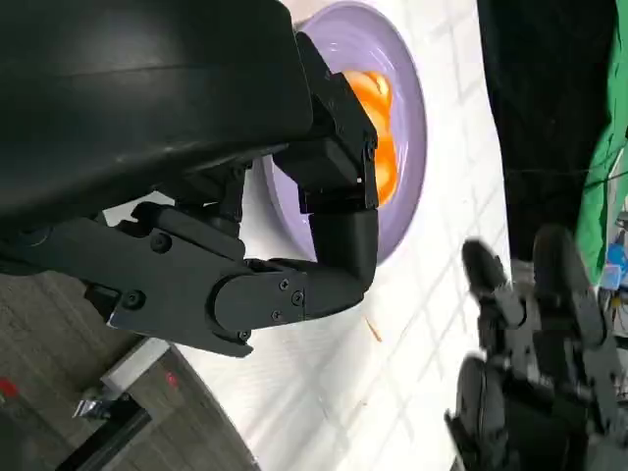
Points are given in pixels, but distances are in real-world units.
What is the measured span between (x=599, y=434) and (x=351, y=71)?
0.273 meters

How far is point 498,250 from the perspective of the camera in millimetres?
661

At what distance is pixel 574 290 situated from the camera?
0.217m

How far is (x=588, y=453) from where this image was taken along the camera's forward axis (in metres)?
0.194

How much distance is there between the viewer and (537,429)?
21.2 cm

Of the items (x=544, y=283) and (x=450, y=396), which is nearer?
(x=544, y=283)

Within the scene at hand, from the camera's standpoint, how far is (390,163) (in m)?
0.300

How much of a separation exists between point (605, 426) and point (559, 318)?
0.190 ft

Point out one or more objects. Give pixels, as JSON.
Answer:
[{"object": "bread", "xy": [378, 129]}]

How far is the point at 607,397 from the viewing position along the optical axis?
0.681ft

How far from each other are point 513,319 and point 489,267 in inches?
1.33

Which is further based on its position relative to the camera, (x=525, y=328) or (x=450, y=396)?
(x=450, y=396)

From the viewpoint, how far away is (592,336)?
21.6 centimetres

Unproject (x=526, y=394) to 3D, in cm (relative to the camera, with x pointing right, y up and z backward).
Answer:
(11.9, -9.1, -22.1)

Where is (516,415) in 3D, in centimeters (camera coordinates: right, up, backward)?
(11.3, -10.3, -21.9)

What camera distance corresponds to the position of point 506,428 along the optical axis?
0.219m

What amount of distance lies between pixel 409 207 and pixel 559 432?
8.42 inches
